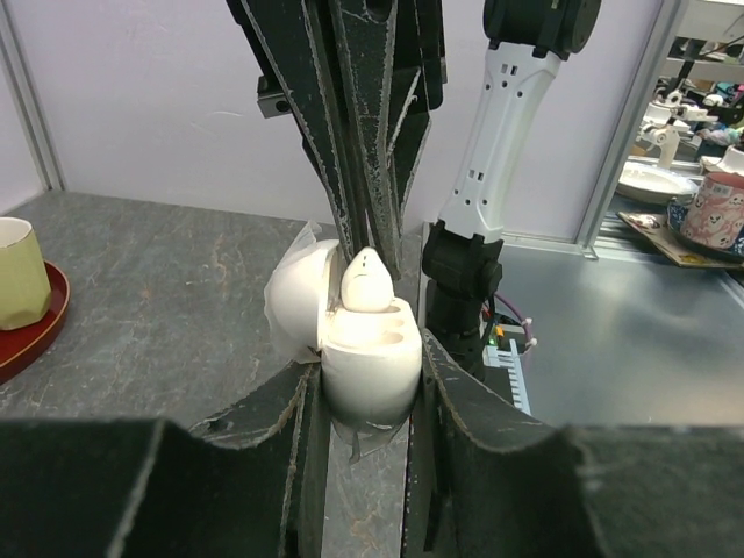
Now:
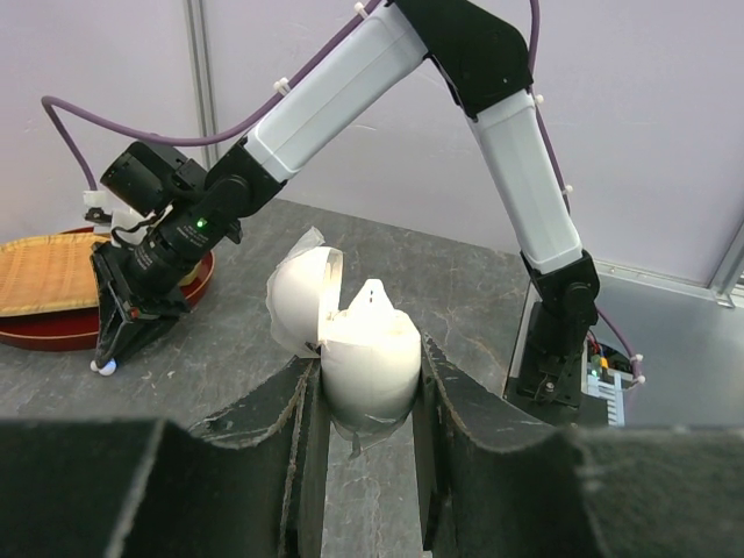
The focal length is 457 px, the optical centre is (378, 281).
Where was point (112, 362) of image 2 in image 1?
out of view
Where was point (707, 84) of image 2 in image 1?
hidden
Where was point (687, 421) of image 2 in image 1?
[576, 374]
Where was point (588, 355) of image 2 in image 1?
[484, 326]
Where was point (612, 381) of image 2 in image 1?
[508, 349]
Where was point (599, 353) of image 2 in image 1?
[492, 322]
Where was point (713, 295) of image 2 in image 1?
[579, 250]
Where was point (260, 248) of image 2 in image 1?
[126, 261]
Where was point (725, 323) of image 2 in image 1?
[593, 274]
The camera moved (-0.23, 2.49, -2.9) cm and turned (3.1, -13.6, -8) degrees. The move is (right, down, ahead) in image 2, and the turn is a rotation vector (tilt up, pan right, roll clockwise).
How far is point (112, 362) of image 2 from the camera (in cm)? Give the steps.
In image 1: out of view, so can't triangulate
Estimated depth ≈ 49.4 cm
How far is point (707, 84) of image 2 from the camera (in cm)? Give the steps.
In image 1: hidden, so can't triangulate
Estimated depth ≈ 64.0 cm
